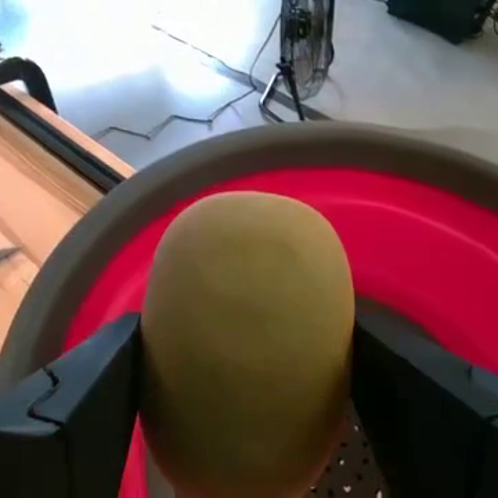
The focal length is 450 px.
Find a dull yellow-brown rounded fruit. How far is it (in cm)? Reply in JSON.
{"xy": [248, 305], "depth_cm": 8.7}
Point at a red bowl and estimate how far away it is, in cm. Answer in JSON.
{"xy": [487, 263], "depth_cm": 17.0}
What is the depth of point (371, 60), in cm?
215.3
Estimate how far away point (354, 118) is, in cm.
187.9
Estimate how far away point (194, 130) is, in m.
1.82
